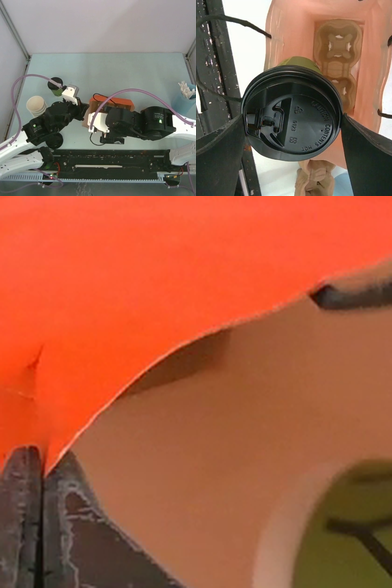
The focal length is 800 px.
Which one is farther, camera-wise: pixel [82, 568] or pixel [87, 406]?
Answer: Pixel [87, 406].
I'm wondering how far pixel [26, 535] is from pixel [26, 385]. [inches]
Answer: 1.9 inches.
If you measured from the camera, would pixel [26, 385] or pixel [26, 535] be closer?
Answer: Pixel [26, 535].
